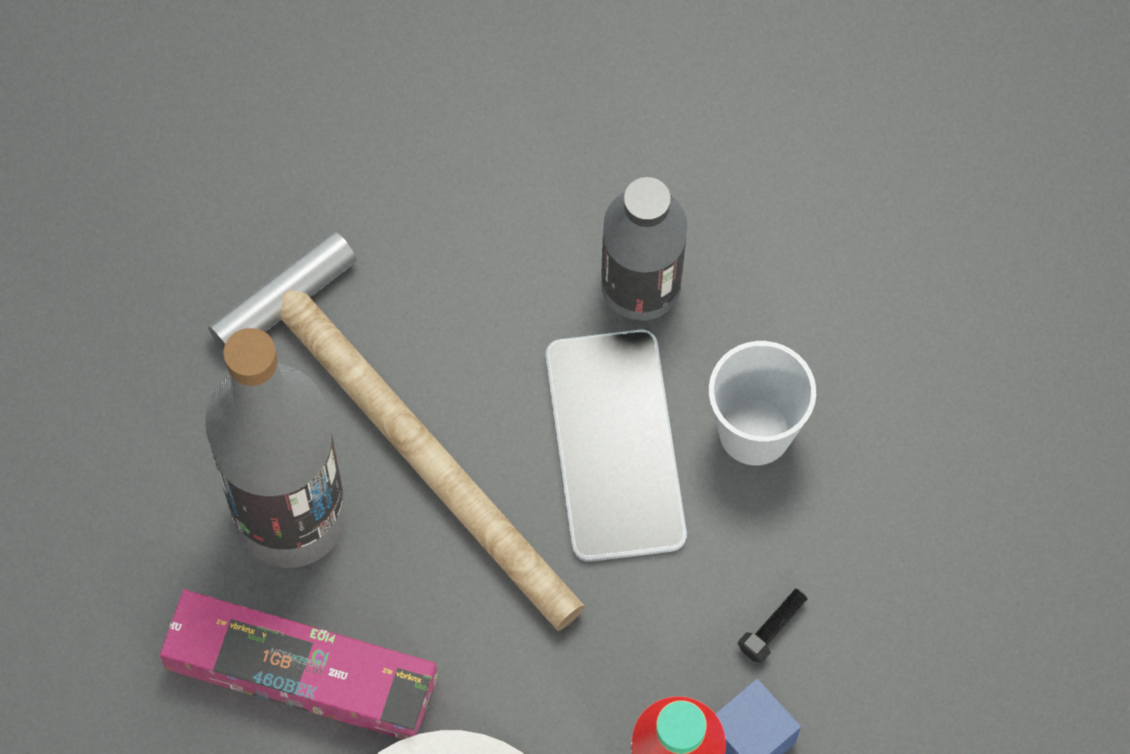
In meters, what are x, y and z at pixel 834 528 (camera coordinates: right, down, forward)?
(0.182, 0.102, 2.063)

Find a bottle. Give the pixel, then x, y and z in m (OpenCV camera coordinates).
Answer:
(274, 455), at (-0.177, 0.048, 1.864)

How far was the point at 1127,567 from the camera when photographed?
205.4 centimetres

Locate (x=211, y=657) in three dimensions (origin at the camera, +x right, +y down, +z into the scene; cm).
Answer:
(-23.1, 18.3, 199.2)

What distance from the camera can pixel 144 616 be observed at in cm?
203.9

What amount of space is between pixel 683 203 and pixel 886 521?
27.1cm

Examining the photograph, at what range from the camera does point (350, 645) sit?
1995 millimetres

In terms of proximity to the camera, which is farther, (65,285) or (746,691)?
(65,285)

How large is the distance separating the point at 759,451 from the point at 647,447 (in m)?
0.08

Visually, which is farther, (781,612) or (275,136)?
(275,136)

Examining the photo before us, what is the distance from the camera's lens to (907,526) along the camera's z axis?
2.06 m

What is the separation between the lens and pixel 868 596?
6.713ft

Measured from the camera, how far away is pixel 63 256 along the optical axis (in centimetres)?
213.2

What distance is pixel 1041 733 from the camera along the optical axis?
2.01m

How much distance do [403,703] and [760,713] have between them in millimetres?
231

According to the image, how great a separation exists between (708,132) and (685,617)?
0.36 meters

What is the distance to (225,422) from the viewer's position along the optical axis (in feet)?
6.10
